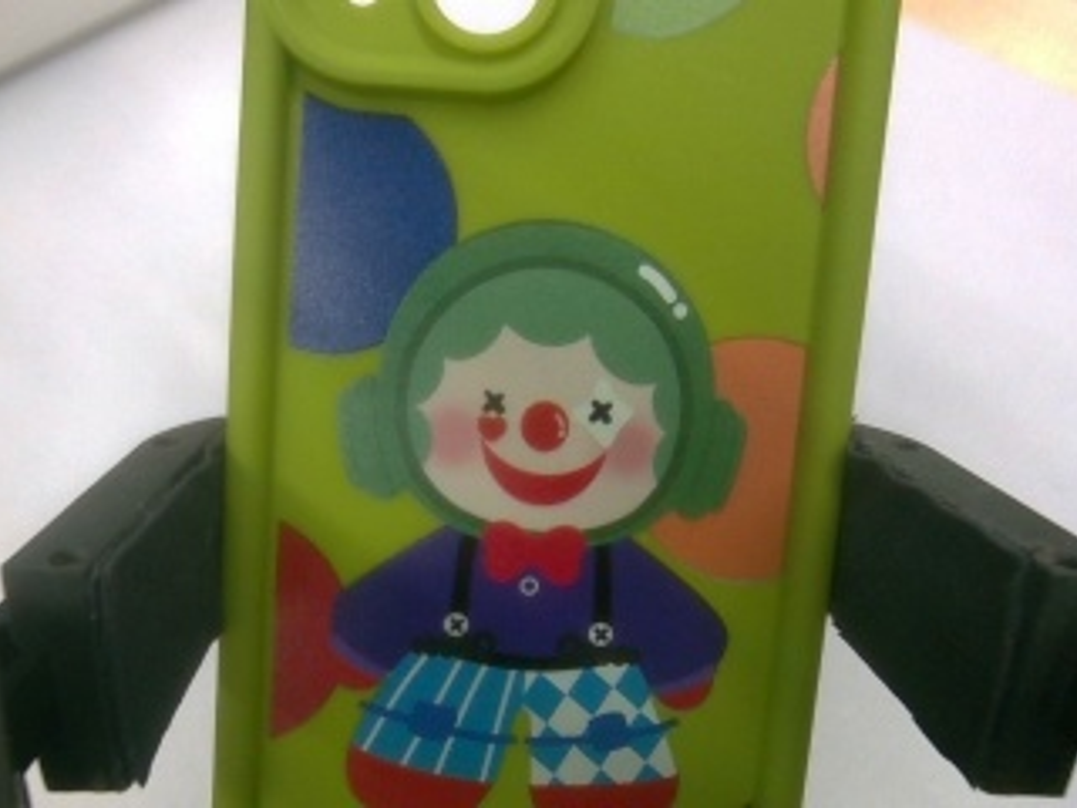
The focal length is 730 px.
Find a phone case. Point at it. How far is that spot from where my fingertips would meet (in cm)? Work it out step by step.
Where the fingertips would meet: pixel (514, 446), depth ≈ 11.2 cm
Phone case: pixel (560, 186), depth ≈ 7.6 cm
Ahead = object depth − fingertip depth = 7.6 − 11.2 = -3.6 cm
Right of the fingertips ≈ 0.2 cm
Down from the fingertips ≈ -2.9 cm
Straight-line distance = √(ahead² + right² + down²) = √((-3.6)² + 0.2² + (-2.9)²) = 4.6 cm
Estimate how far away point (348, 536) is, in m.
0.081
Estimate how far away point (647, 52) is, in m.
0.074
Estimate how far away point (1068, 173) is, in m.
0.227
